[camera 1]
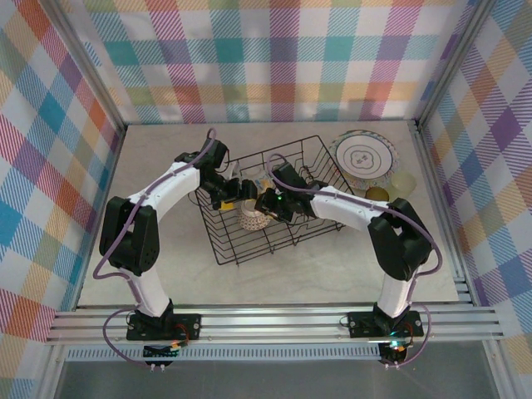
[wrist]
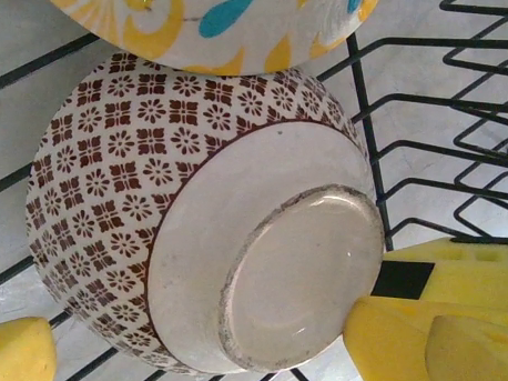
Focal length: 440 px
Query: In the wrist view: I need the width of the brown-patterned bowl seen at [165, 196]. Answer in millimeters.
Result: Roughly 95mm
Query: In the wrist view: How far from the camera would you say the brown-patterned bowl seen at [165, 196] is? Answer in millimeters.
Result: Roughly 94mm
